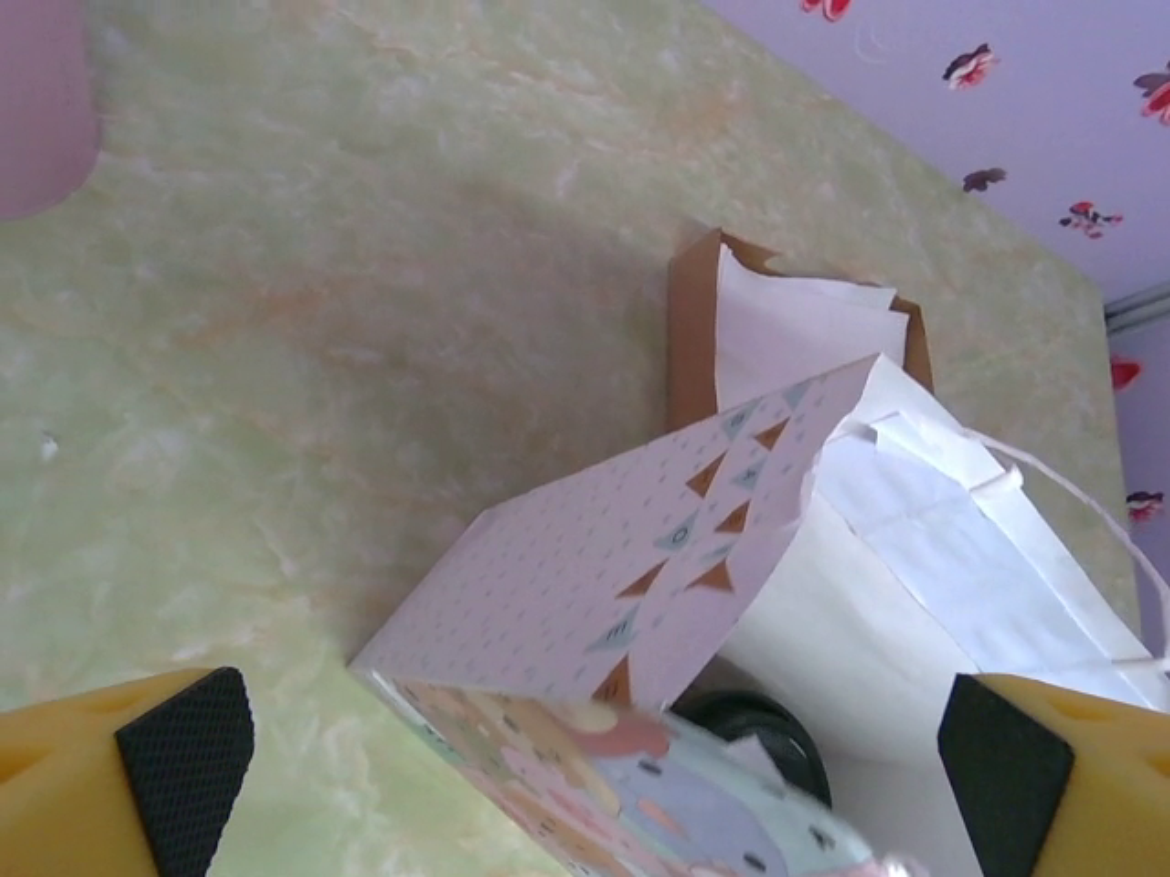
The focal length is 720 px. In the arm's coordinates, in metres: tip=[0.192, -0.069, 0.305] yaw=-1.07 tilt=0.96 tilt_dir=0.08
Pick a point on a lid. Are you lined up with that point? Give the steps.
Lid: pixel (757, 722)
Where the gripper would land, going straight down: (282, 672)
Offset right in the image ≈ 0.175 m
Offset up in the image ≈ -0.017 m
Image right, in the arm's axes = (cos(yaw), sin(yaw)) = (cos(-1.07), sin(-1.07)) = (0.480, -0.877)
Image up, in the arm's axes = (-sin(yaw), cos(yaw)) = (0.877, 0.480)
Move = offset right × image right + offset up × image up = 0.175 × (0.480, -0.877) + (-0.017) × (0.877, 0.480) = (0.069, -0.162) m
New position = tip + move = (0.192, -0.069) + (0.069, -0.162) = (0.261, -0.231) m
Length of the move = √(0.069² + (-0.162)²) = 0.176 m
Lined up (within 0.02 m)? 0.176 ≥ 0.02, so no
